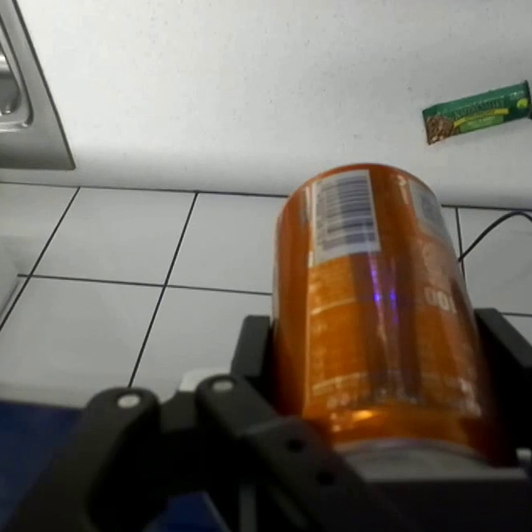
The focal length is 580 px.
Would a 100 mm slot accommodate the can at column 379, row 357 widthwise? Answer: Yes
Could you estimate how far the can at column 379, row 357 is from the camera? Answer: Roughly 126 mm
